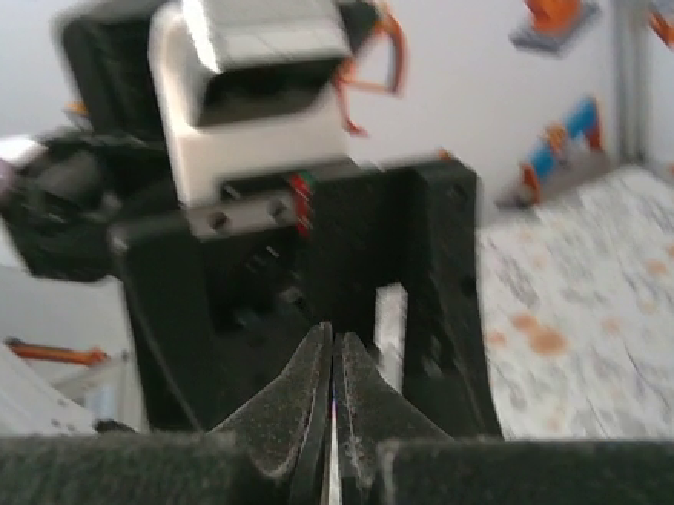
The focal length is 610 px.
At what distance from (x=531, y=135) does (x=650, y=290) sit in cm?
29.9

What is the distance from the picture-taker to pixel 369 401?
0.096 m

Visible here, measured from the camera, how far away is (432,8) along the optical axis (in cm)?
73.8

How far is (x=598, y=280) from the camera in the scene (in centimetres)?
70.2

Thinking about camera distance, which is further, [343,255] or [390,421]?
[343,255]

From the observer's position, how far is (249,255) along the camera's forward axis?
0.199 metres

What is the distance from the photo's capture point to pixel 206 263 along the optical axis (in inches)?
7.65

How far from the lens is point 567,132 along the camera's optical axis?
87.8 centimetres

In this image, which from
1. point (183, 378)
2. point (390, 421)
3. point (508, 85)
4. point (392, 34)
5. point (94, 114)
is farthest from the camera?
point (508, 85)

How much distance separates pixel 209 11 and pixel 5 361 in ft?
1.492

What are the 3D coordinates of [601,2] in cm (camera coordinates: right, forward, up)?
(34.5, 78.7, 32.7)

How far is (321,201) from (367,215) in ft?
0.058

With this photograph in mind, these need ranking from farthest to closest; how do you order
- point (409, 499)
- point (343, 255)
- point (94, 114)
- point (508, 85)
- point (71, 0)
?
point (508, 85), point (71, 0), point (94, 114), point (343, 255), point (409, 499)

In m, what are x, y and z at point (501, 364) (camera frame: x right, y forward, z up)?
(0.177, 0.645, -0.121)

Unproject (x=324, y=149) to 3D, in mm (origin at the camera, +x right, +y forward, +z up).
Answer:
(-4, 206, 35)

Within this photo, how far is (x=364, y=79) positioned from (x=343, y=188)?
1.971ft

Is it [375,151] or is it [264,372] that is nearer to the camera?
[264,372]

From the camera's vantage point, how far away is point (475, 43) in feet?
2.541

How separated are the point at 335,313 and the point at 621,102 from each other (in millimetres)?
805

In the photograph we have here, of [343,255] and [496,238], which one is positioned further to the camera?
[496,238]

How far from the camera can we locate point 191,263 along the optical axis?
0.171 meters

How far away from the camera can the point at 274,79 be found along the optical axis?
16.4 cm

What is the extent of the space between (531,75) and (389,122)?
207 mm
